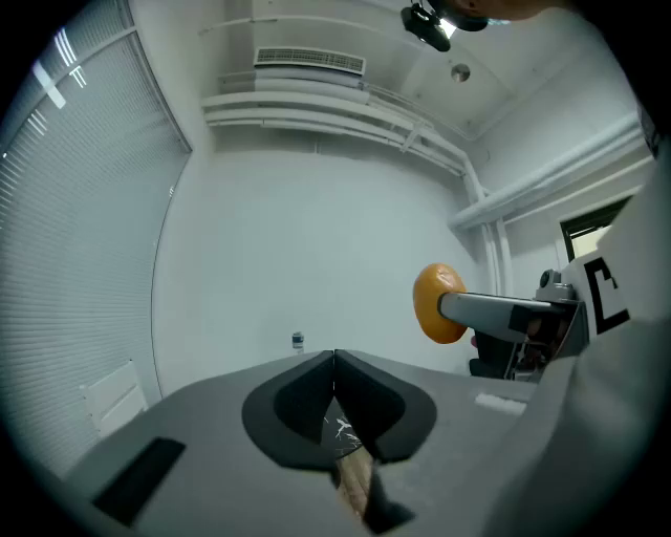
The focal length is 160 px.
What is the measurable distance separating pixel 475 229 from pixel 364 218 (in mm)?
1837

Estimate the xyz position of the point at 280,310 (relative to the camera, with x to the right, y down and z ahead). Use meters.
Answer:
(-0.401, 0.313, 1.118)

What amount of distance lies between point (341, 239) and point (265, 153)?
1.205m

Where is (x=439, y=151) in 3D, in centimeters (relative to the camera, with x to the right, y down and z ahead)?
(130.0, -145.3, 147.5)

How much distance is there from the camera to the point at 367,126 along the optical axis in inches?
48.45

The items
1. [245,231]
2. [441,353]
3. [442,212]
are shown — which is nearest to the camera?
[245,231]

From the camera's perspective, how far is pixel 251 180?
1.254 m

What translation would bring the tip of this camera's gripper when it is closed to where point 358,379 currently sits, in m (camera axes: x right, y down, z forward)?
(0.005, 0.007, -0.034)

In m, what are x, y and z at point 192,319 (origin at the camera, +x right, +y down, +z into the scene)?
(-1.038, 0.370, 0.897)

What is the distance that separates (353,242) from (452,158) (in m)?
1.826

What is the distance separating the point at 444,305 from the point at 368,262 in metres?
1.265

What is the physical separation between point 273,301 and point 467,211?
2177mm

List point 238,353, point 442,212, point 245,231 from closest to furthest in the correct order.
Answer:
point 238,353, point 245,231, point 442,212

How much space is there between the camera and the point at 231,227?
3.738ft

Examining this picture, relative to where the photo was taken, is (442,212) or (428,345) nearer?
(428,345)

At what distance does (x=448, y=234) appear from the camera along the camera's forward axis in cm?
168.6

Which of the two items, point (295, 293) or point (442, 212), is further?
point (442, 212)

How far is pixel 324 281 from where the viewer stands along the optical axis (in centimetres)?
124.4

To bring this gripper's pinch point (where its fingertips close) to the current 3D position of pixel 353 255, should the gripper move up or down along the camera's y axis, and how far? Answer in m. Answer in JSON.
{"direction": "up", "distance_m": 0.169}

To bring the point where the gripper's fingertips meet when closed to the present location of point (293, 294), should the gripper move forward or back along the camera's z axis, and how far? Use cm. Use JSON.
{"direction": "forward", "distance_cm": 105.7}

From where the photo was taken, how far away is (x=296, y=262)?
3.997 ft

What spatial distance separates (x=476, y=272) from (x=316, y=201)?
2.208 meters

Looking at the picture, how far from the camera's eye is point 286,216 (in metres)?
1.270

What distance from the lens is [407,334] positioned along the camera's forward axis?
1333 mm

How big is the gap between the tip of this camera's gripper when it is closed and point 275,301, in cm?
112.3

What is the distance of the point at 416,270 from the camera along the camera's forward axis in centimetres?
147.6
